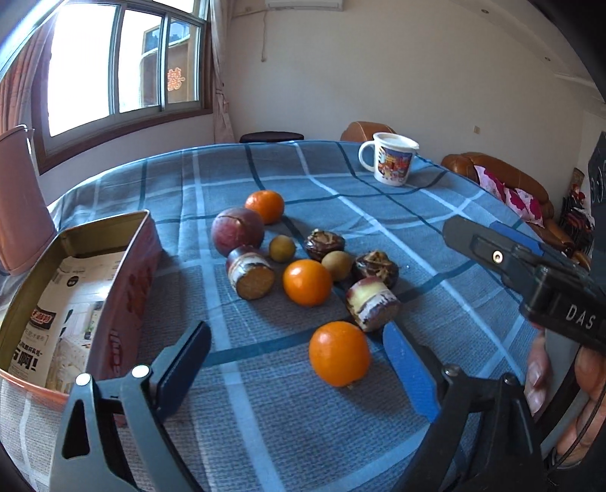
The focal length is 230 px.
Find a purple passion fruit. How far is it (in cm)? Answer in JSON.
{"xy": [238, 231], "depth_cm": 19.4}
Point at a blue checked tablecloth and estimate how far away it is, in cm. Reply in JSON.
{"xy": [265, 397], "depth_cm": 11.9}
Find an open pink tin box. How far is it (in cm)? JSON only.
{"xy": [128, 288], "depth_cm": 14.1}
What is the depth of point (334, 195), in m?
0.356
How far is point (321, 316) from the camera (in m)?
0.173
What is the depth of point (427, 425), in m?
0.100
